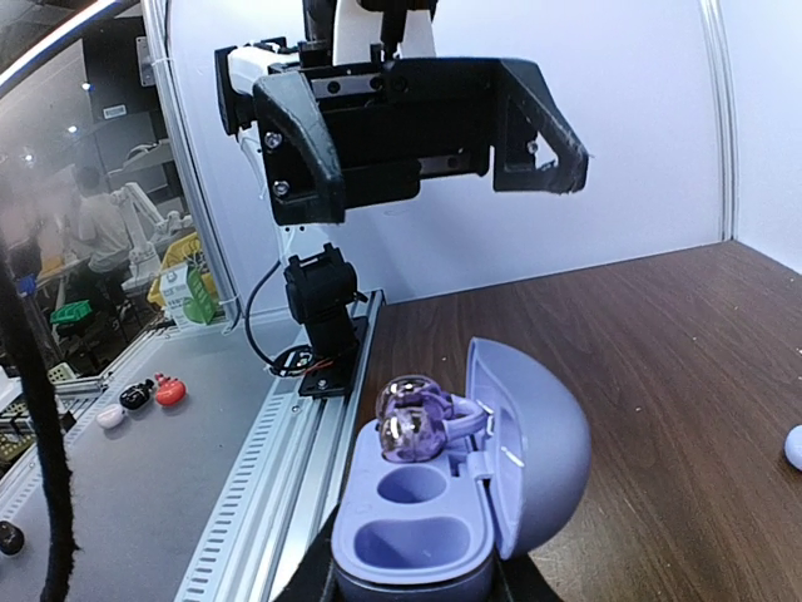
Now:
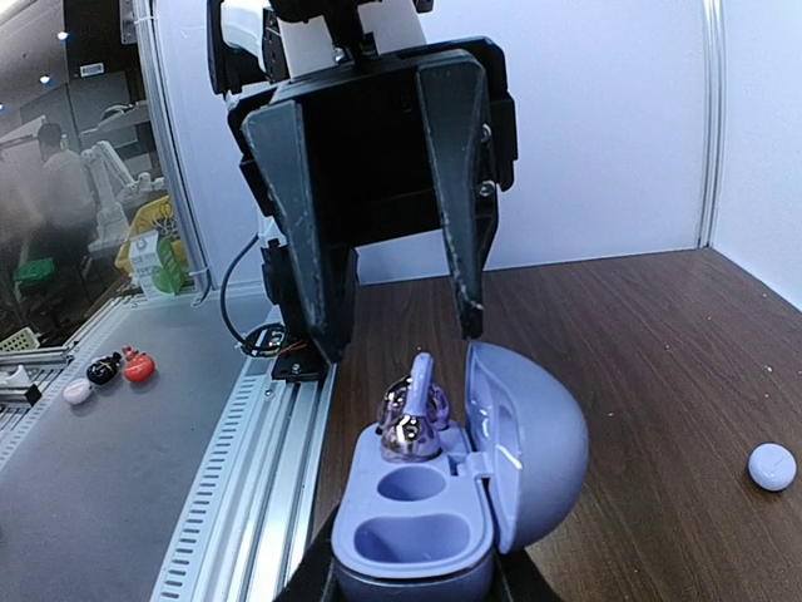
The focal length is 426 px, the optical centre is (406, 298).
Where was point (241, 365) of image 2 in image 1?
[269, 385]
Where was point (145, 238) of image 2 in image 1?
[175, 271]
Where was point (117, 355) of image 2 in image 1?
[149, 382]
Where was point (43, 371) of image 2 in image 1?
[78, 400]
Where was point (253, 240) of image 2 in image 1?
[276, 265]
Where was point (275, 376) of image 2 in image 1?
[302, 393]
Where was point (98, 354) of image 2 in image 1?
[131, 382]
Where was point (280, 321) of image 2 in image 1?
[307, 342]
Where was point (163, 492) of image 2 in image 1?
[190, 505]
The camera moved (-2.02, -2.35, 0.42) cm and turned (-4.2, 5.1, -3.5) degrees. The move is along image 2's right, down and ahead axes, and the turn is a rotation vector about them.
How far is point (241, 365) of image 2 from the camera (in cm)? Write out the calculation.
Same point in image 1: (269, 385)
Lens distortion: too large to triangulate
Estimated depth: about 53.3 cm
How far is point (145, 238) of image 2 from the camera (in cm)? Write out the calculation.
Same point in image 1: (175, 271)
Lens distortion: too large to triangulate
Estimated depth: about 72.1 cm
